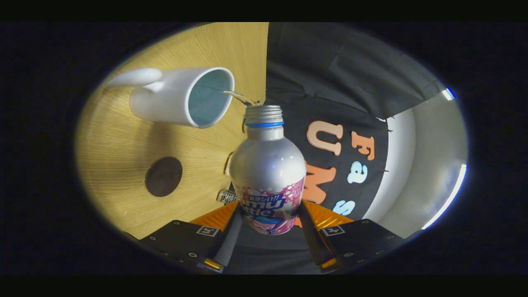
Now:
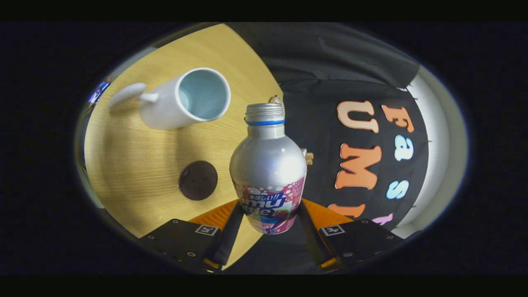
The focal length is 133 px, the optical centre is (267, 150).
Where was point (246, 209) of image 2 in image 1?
on the gripper
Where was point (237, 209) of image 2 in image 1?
on the gripper
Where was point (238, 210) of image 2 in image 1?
on the gripper
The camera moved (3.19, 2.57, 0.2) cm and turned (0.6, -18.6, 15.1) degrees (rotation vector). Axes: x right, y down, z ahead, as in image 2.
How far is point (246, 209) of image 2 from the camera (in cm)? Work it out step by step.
In image 1: it moves with the camera, so can't triangulate
Estimated depth ~ 11.4 cm
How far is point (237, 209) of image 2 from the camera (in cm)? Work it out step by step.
In image 1: it moves with the camera, so can't triangulate
Estimated depth ~ 12.0 cm
